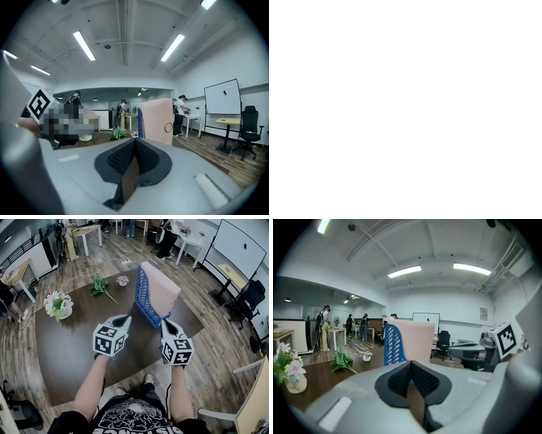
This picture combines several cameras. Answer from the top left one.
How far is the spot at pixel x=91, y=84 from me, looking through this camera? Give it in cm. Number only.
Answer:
276.1
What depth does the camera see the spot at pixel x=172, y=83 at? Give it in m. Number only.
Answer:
3.157
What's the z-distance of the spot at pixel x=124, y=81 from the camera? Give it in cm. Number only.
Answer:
294.0
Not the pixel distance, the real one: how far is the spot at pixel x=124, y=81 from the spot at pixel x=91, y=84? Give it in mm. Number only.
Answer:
1707
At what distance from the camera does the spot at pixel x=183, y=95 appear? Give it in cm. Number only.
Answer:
205.0
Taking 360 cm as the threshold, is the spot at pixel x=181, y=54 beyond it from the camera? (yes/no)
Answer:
no
